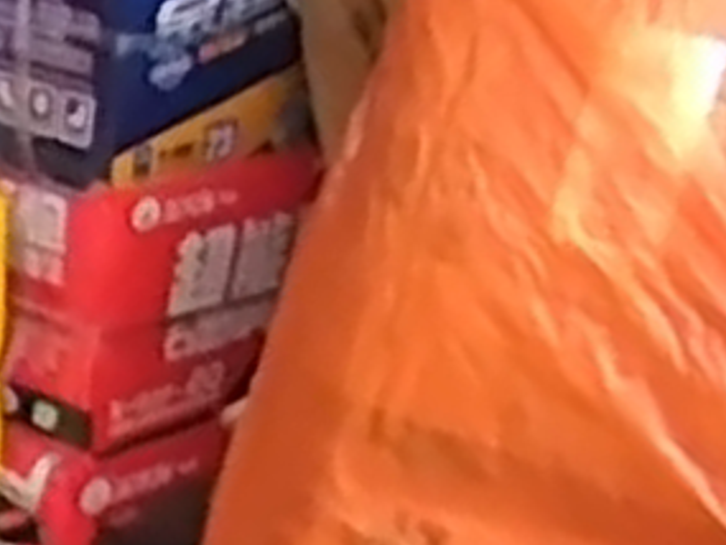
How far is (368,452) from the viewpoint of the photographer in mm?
928

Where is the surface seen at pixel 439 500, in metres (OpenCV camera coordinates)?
(0.037, 0.110, 0.931)

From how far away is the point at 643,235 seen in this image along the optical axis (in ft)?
2.806

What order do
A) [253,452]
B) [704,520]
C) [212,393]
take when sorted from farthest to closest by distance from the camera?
1. [212,393]
2. [253,452]
3. [704,520]

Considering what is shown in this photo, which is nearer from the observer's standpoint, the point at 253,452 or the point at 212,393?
the point at 253,452

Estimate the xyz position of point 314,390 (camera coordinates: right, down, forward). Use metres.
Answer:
(-0.024, 0.058, 0.939)

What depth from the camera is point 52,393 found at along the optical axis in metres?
1.336

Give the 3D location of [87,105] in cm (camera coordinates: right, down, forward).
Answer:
(-18.4, -11.2, 127.4)

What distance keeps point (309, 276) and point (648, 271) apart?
0.558ft

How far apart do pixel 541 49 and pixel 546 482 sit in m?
0.201

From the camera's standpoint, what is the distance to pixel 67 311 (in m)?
1.316

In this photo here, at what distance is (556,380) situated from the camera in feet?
2.891

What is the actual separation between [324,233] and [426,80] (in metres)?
0.091

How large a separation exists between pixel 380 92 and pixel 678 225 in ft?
0.531

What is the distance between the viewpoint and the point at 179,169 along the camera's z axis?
1.327 meters

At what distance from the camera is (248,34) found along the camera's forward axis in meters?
1.340

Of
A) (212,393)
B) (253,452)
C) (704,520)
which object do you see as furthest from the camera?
(212,393)

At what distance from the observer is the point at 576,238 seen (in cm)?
86.9

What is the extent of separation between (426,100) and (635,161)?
10.5cm

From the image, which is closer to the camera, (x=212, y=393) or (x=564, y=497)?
(x=564, y=497)

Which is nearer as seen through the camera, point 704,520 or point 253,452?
point 704,520

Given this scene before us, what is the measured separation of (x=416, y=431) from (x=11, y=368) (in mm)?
493

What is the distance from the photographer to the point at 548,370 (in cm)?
88.0
